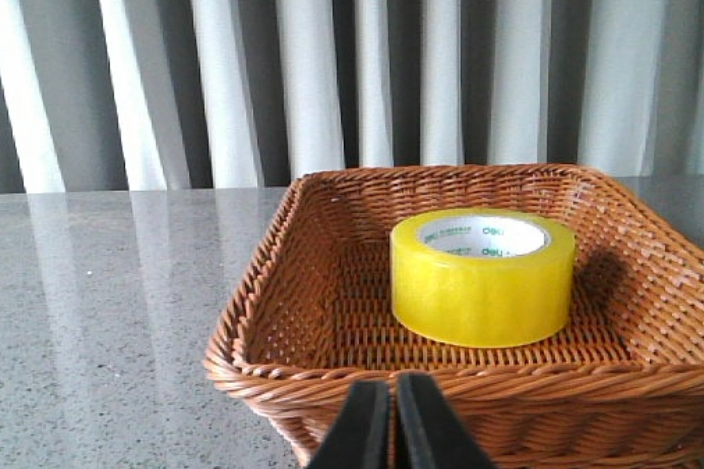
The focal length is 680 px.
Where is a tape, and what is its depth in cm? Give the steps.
Position in the image: (480, 276)
Endpoints: (391, 278), (571, 278)
Span in the image = 571 - 391 = 180 px
Physical span ~ 10.7 cm
Depth = focal length * physical span / span in the image = 680 * 10.7 / 180 = 40.4 cm
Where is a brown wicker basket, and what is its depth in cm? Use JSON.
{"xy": [669, 350], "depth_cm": 35.1}
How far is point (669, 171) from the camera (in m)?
0.81
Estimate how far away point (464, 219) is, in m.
0.45
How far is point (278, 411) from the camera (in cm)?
25.6
